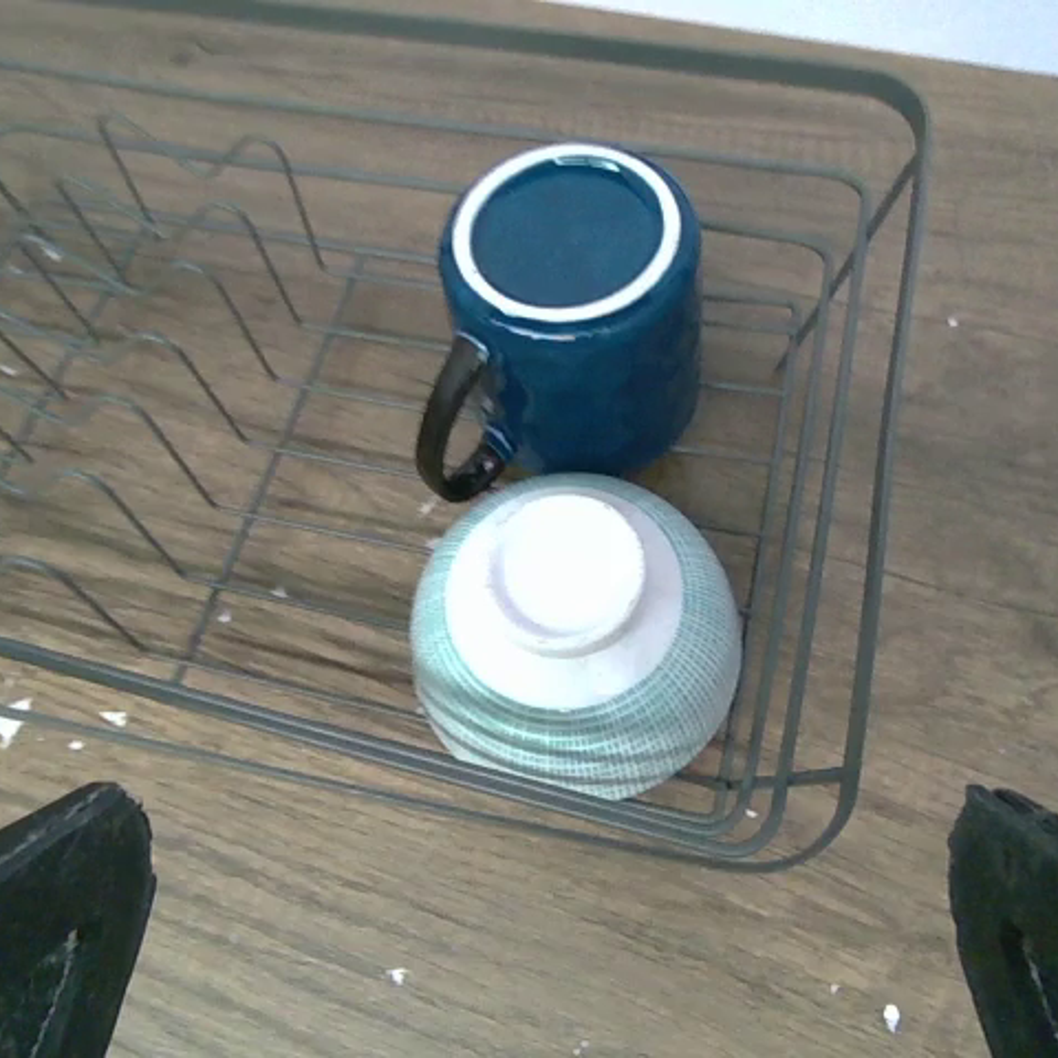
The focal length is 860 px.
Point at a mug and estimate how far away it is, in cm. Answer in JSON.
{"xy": [571, 247], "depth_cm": 26.4}
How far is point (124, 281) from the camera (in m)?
0.410
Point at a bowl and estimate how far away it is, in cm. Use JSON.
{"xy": [576, 622], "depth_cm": 23.9}
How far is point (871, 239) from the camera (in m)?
0.390
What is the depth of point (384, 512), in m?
0.348
